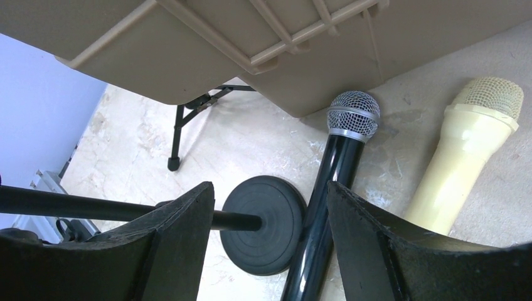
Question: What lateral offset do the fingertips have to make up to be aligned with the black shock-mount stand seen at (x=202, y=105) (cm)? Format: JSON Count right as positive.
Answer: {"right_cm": -9.3}

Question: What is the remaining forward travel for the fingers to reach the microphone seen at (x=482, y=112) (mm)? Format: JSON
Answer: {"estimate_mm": 77}

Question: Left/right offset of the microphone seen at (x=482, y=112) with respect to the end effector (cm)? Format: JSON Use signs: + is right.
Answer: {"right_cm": 15.9}

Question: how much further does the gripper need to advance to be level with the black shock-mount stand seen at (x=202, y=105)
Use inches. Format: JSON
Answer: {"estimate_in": 9.0}

